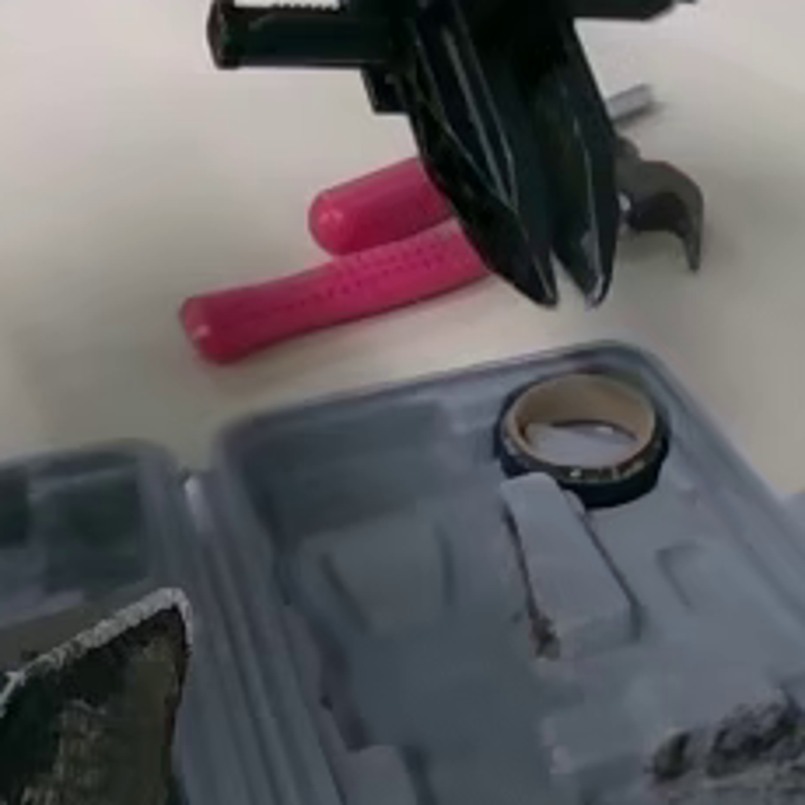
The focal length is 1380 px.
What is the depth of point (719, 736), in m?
0.28
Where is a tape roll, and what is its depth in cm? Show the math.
Position in the image: (572, 400)
Opposite edges: (509, 404), (661, 466)
Size in pixels = sqrt((661 - 509)^2 + (466 - 404)^2) = 164 px
Actual size: about 4.1 cm
Distance from the camera = focal length * actual size / size in pixels = 1380 * 4.1 / 164 = 34.5 cm
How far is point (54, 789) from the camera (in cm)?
7.5
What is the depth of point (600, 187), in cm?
30.8
